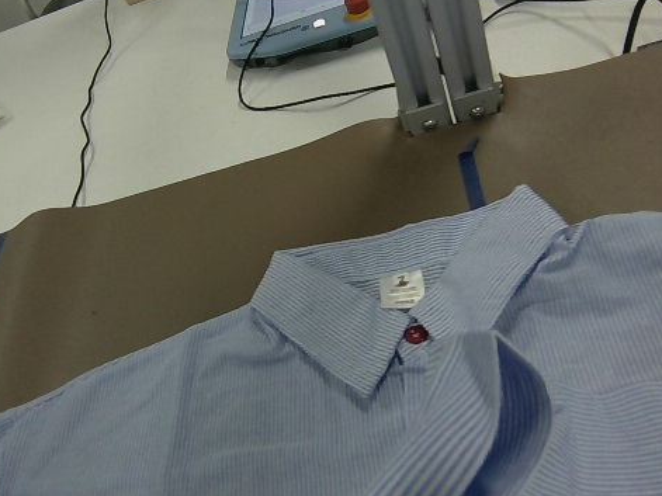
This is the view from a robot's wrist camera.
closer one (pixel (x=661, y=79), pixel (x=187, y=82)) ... pixel (x=661, y=79)
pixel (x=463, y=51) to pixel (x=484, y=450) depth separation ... 23.3 centimetres
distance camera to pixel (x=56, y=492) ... 37.5 centimetres
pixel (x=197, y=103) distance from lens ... 78.7 centimetres
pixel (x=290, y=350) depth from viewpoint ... 38.4 centimetres
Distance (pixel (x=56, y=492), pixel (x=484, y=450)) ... 29.5 centimetres
